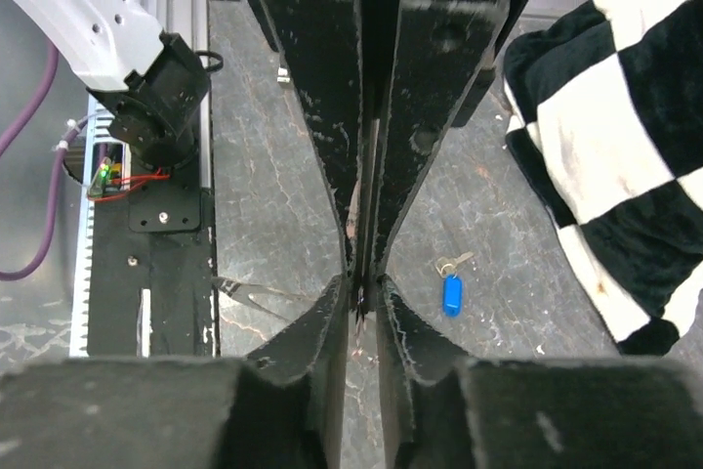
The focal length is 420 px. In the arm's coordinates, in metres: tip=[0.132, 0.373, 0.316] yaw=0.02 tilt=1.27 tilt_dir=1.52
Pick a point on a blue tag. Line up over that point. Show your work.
Blue tag: at (452, 283)
Where the gripper would land: (359, 285)
Gap right in the picture ≈ 0.166 m
Gap up in the picture ≈ 0.088 m
Picture right, in the arm's axes = (cos(yaw), sin(yaw)) = (cos(0.02), sin(0.02)) = (1.000, 0.020)
Picture up, in the arm's axes = (-sin(yaw), cos(yaw)) = (-0.020, 1.000)
Move = gap right × picture right + gap up × picture up = 0.166 × (1.000, 0.020) + 0.088 × (-0.020, 1.000) = (0.164, 0.091) m
Goal = tip + move = (0.132, 0.373) + (0.164, 0.091) = (0.296, 0.464) m
Distance to move = √(0.164² + 0.091²) = 0.188 m
Lined up before the move (within 0.02 m)? 0.188 ≥ 0.02, so no
